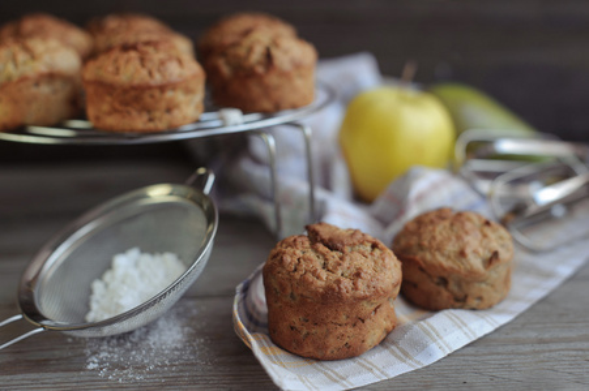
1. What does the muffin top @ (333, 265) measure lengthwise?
6.4 centimeters end to end.
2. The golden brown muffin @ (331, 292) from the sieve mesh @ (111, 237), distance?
Estimated: 15.4 centimeters.
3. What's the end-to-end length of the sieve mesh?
close to 12.1 centimeters
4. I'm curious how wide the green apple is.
Approximately 7.5 centimeters.
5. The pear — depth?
62.3 centimeters from the camera.
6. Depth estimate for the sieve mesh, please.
The sieve mesh sits about 48.6 centimeters away.
